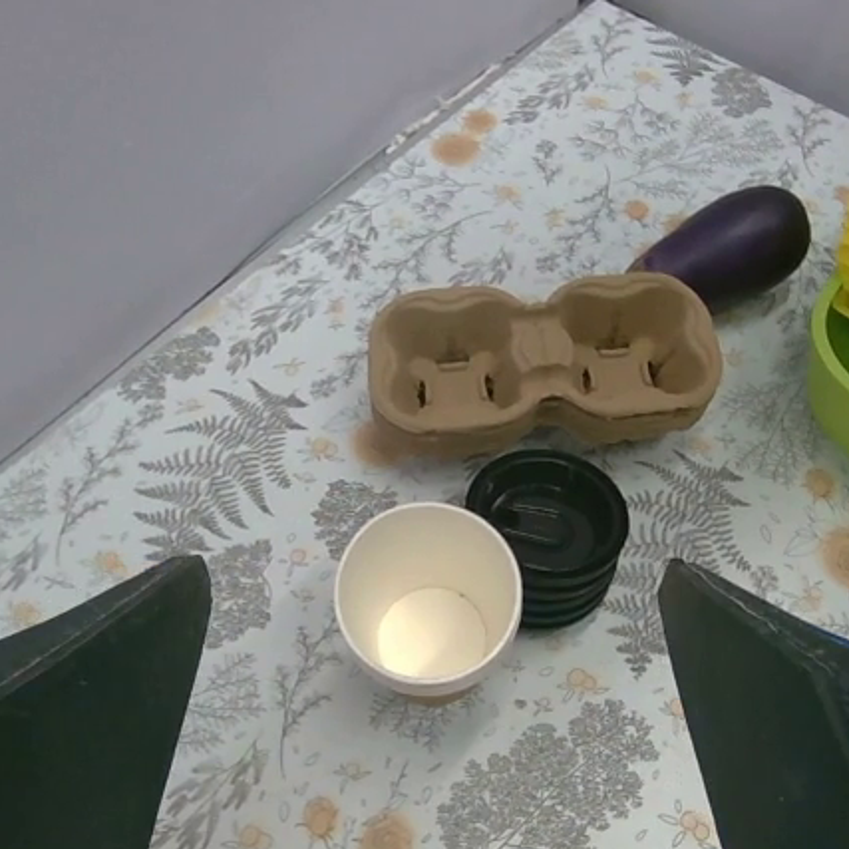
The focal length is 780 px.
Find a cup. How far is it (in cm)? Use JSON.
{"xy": [428, 587], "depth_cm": 44.6}
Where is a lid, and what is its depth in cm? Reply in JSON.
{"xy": [557, 508], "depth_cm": 45.0}
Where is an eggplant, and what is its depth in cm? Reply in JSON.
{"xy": [746, 239], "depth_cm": 52.3}
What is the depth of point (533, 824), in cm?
42.3
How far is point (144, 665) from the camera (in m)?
0.12
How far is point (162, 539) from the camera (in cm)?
50.3
